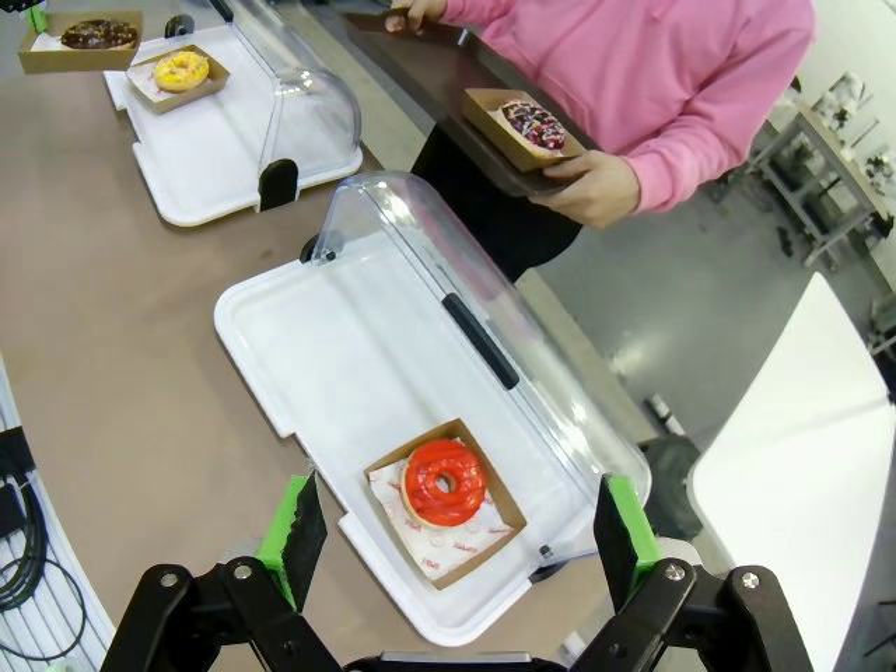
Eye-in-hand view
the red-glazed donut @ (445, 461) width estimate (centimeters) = 8.9
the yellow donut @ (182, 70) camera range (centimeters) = 64.3
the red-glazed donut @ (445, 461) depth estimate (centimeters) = 52.3
